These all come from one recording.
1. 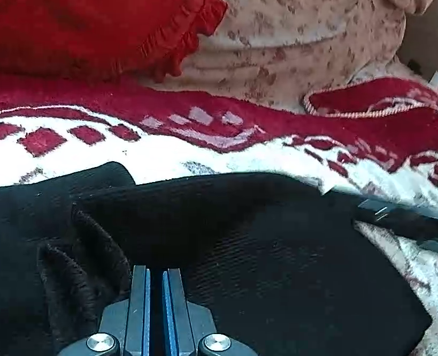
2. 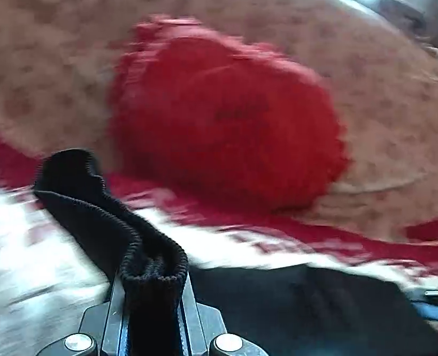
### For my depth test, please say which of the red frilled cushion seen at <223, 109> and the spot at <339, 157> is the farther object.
spot at <339, 157>

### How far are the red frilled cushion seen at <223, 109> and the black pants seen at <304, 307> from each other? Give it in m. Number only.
0.331

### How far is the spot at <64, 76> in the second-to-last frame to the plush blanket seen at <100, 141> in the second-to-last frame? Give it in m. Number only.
0.165

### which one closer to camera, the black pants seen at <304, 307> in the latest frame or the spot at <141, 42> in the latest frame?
black pants seen at <304, 307> in the latest frame

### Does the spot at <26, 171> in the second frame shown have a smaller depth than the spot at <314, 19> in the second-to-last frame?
yes

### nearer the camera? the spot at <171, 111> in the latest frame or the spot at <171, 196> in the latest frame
spot at <171, 196> in the latest frame

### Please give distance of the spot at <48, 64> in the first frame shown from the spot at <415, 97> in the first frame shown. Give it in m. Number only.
0.658

